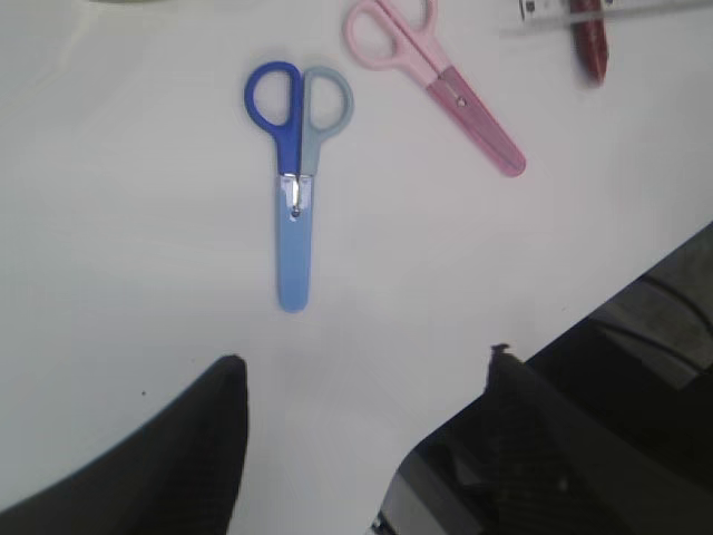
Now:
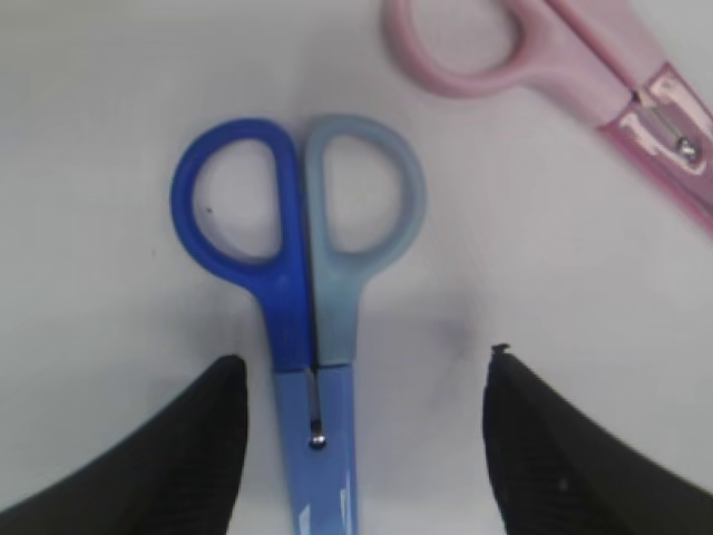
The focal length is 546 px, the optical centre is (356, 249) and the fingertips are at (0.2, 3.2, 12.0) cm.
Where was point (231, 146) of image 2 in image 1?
[272, 73]
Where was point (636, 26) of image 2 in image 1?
[439, 48]
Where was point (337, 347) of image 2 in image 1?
[309, 167]
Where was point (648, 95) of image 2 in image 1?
[444, 76]
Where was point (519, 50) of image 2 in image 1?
[394, 54]
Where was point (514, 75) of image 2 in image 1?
[392, 62]
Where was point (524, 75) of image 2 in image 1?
[395, 63]
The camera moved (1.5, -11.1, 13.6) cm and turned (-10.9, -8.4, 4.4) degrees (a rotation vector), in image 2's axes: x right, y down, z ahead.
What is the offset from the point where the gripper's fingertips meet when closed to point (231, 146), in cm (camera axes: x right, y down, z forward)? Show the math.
In image 1: (272, 73)
Lens distortion: small
Corrected for the turn = (272, 73) rotated by (10.9, 8.4, -4.4) degrees = (331, -43)
Parallax in y = -43 - 146 = -189 px
Pixels from centre = -43 - 249 = -292 px
Depth = (focal length × move down - pixels from centre × move ahead) / parallax = (546 × (-11.1) - (-292) × 13.6) / (-189) = (-6060.6 - (-3971.2)) / (-189) = -2089.4 / (-189) = 11.1 cm
Right of the camera = (x - centre x) × depth / focal length = (231 - 356) × 11.1 / 546 = -2.5 cm
Down from the camera = (y - centre y) × depth / focal length = (146 - 249) × 11.1 / 546 = -2.1 cm
Offset = (right, down, depth) - fingertips = (-2.5, -2.1, 11.1) - (0.2, 3.2, 12.0) = (-2.7, -5.3, -0.9) cm
Between the fingers? no
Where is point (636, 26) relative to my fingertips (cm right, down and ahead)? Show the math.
In image 1: (439, 48)
Lens distortion: small
Corrected for the turn = (439, 48) rotated by (10.9, 8.4, -4.4) degrees = (514, -100)
Parallax in y = -100 - 26 = -126 px
Pixels from centre = -100 - 249 = -349 px
Depth = (focal length × move down - pixels from centre × move ahead) / parallax = (546 × (-11.1) - (-349) × 13.6) / (-126) = (-6060.6 - (-4746.4)) / (-126) = -1314.2 / (-126) = 10.4 cm
Right of the camera = (x - centre x) × depth / focal length = (636 - 356) × 10.4 / 546 = 5.3 cm
Down from the camera = (y - centre y) × depth / focal length = (26 - 249) × 10.4 / 546 = -4.2 cm
Offset = (right, down, depth) - fingertips = (5.3, -4.2, 10.4) - (0.2, 3.2, 12.0) = (5.1, -7.4, -1.6) cm
Between the fingers? no
